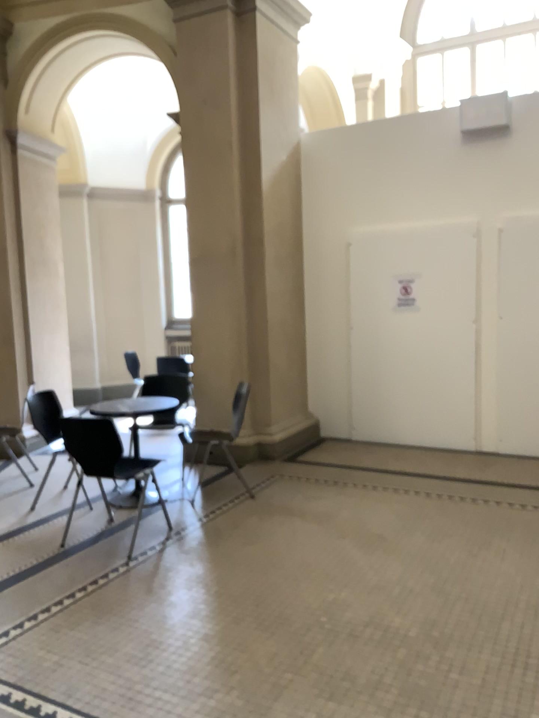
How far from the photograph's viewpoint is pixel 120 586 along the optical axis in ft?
10.4

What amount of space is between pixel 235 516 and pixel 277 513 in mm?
288

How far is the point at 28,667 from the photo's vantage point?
2.44 m

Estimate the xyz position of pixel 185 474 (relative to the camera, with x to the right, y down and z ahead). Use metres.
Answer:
(-0.64, 0.87, 4.52)

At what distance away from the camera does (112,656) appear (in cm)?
252

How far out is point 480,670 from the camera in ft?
7.72

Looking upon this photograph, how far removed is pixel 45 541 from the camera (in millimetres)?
3807

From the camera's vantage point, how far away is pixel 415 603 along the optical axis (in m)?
2.88

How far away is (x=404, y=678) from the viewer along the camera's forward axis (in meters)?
2.32

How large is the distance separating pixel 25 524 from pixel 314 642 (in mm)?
2401

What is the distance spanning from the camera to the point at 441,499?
14.2 feet

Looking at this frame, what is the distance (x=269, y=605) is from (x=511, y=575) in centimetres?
128

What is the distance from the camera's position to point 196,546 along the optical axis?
363cm

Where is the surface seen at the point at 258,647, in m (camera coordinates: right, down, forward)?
(-0.05, 1.22, 2.55)

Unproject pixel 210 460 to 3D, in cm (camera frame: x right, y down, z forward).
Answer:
(-49, 85, 498)
